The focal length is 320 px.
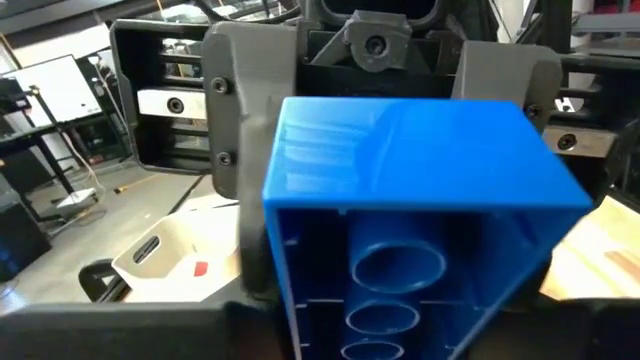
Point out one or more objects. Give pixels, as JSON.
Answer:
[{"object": "long blue block", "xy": [420, 171]}]

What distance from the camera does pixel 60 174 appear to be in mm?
3694

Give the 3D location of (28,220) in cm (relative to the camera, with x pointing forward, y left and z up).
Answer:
(294.2, 270.7, -34.5)

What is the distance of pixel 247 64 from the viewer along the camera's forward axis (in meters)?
0.094

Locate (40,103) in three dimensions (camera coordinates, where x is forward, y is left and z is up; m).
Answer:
(3.455, 3.049, 0.857)

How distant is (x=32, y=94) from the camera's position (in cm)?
341.7

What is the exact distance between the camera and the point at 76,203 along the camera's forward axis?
3.529 m

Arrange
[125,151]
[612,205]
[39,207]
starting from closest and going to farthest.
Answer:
[612,205]
[39,207]
[125,151]

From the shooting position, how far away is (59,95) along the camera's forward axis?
3.657 metres

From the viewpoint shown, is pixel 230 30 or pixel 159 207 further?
pixel 159 207

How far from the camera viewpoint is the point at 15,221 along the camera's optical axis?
284.0 centimetres

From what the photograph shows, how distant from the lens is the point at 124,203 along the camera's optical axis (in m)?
3.607

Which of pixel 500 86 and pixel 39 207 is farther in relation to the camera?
pixel 39 207

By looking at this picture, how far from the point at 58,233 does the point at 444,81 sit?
14.003ft

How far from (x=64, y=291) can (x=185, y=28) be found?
292.6cm

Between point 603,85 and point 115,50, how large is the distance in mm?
173

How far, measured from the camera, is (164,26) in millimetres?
113

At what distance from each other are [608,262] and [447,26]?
1.206ft
